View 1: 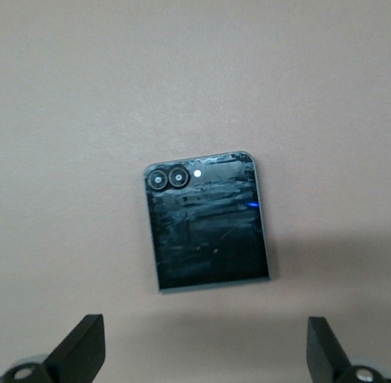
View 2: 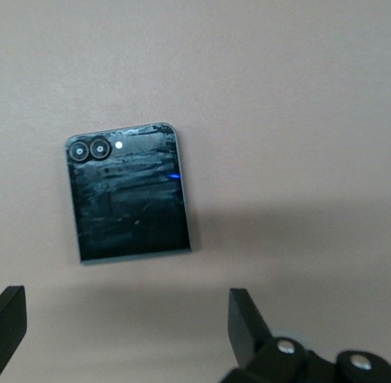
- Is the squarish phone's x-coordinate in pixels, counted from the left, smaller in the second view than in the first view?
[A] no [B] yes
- B
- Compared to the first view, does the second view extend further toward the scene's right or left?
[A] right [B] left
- A
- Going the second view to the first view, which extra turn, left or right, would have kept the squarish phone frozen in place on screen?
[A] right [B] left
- A
